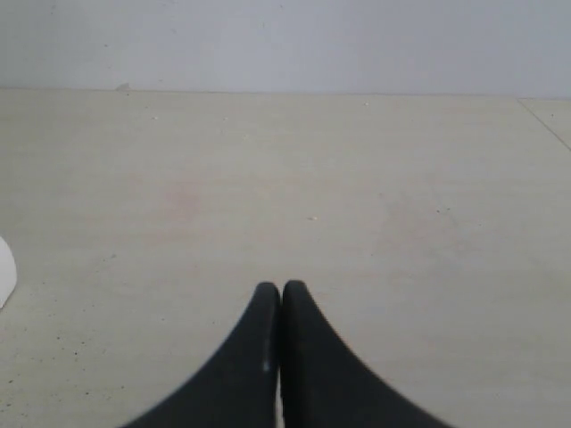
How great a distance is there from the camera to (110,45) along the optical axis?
1.984 feet

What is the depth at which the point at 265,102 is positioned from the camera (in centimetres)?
63.3

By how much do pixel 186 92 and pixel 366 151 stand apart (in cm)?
29.0

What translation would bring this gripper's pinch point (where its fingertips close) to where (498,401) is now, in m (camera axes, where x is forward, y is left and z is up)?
(0.157, -0.134, -0.099)

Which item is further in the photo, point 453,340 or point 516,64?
point 516,64

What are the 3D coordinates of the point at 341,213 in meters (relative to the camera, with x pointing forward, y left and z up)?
(0.428, -0.056, -0.020)

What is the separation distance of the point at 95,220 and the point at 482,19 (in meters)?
0.539

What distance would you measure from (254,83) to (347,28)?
0.150 m

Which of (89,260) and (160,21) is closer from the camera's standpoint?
(89,260)

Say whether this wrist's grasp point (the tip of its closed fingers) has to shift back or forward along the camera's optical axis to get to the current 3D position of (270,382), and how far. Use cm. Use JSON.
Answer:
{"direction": "back", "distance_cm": 4.8}

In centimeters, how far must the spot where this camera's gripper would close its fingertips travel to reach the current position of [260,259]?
25.8

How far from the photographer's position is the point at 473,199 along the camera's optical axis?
45.0 cm

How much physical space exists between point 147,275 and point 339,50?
413mm

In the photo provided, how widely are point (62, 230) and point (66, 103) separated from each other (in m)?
0.280

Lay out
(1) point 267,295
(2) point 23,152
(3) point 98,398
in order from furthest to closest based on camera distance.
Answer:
(2) point 23,152 > (3) point 98,398 > (1) point 267,295

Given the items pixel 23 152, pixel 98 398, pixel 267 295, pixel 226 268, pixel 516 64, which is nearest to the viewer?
pixel 267 295

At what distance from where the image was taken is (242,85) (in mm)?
643

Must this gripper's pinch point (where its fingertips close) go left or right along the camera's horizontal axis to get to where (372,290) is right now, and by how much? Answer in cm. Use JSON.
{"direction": "right", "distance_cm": 7.0}

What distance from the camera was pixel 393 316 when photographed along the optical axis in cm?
32.9

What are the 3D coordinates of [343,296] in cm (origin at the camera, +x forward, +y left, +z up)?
(34.4, -4.7, -8.1)

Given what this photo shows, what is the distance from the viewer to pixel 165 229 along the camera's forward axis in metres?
0.405

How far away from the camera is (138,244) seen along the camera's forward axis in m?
0.388

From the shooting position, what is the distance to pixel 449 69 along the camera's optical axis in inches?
24.92

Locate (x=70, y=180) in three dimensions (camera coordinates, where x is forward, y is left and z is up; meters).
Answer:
(0.465, 0.224, 0.013)

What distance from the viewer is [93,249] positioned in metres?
0.383

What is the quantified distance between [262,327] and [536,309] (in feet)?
1.052

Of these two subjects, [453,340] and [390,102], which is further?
[390,102]
